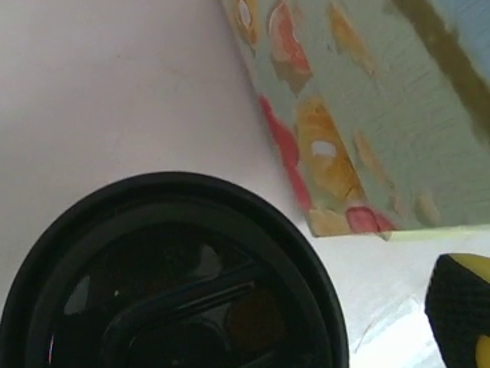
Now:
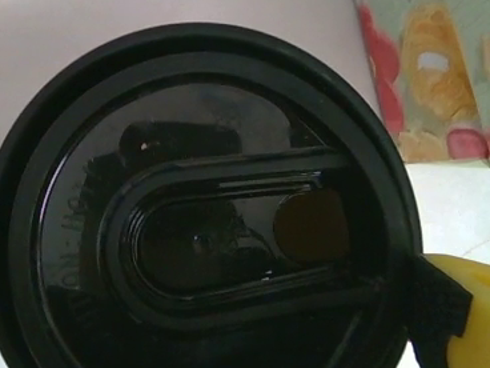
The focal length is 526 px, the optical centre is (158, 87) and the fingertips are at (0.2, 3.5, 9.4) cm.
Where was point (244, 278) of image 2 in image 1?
out of view
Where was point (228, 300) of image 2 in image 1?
out of view
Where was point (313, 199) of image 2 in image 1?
[252, 299]
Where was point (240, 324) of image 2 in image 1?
out of view
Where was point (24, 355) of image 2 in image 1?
out of view
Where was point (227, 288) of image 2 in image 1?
out of view
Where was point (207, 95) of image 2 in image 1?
[161, 239]
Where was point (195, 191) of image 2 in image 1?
[161, 317]
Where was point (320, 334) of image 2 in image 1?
out of view
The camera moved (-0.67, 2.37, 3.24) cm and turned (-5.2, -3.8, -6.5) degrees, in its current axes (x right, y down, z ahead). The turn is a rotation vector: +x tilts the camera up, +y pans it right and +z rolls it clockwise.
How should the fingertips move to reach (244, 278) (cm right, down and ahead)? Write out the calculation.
Same point in image 1: out of view, so can't triangulate
Depth ~ 10.3 cm
Right of the camera = (x - centre x) * depth / focal length = (244 - 158) * 10.3 / 526 = 1.7 cm
Down from the camera = (y - centre y) * depth / focal length = (278 - 87) * 10.3 / 526 = 3.7 cm
From the fingertips = (right, down, depth) - fingertips = (1.7, 3.7, 10.3) - (0.2, 3.5, 9.4) = (1.5, 0.2, 0.9) cm
Between the fingers? maybe
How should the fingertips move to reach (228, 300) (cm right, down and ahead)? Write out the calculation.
Same point in image 1: out of view, so can't triangulate
Depth ~ 10.1 cm
Right of the camera = (x - centre x) * depth / focal length = (228 - 158) * 10.1 / 526 = 1.3 cm
Down from the camera = (y - centre y) * depth / focal length = (300 - 87) * 10.1 / 526 = 4.1 cm
From the fingertips = (right, down, depth) - fingertips = (1.3, 4.1, 10.1) - (0.2, 3.5, 9.4) = (1.1, 0.6, 0.7) cm
Between the fingers? yes
